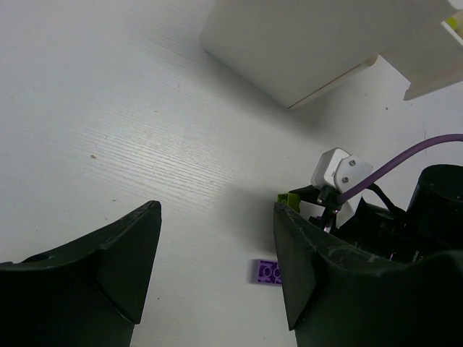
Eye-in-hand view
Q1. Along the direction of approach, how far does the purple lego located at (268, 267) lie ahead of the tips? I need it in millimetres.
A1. 71 millimetres

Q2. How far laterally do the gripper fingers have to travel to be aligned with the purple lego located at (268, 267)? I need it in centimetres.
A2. right 6.3 centimetres

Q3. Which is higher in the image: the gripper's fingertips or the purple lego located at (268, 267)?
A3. the gripper's fingertips

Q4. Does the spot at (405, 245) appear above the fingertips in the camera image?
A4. no

